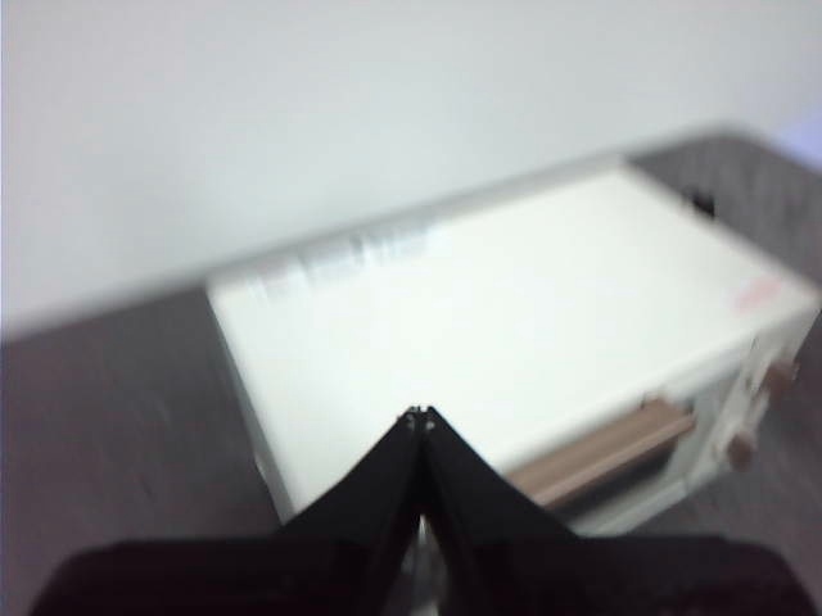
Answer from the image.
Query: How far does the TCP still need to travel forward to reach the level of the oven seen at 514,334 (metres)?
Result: 0.224
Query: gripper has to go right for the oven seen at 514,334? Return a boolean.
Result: True
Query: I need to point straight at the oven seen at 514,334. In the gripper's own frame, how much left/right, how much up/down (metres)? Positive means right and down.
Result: [0.056, 0.069]
